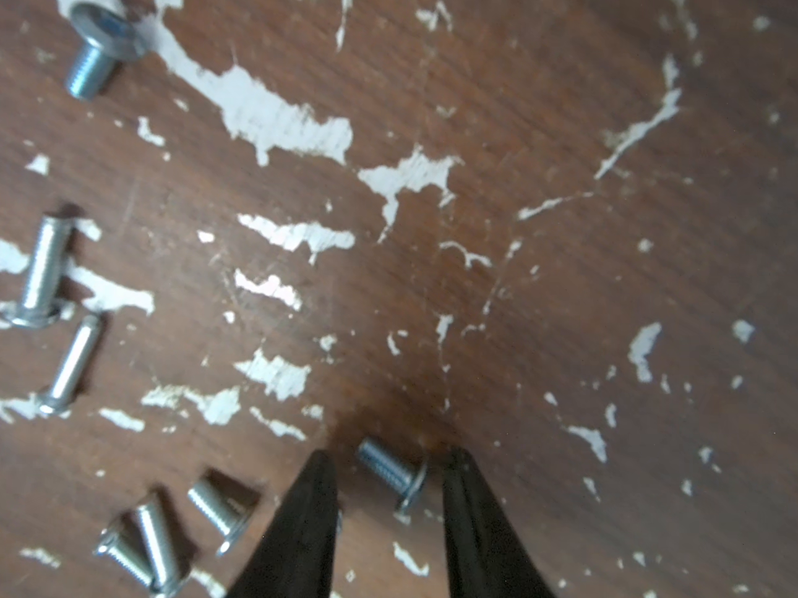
Give the two-axis move, ignoring depth, that centers the gripper on the short round-headed screw at (54,399). 7.7cm left / 1.5cm up.
Give the two-axis move, ignoring depth, that centers the gripper on the pan-headed screw at (227,517). 3.8cm left / 1.1cm down.
Depth of the pan-headed screw at (227,517) from the viewer? 9.8cm.
The short round-headed screw at (54,399) — depth? 9.5cm.
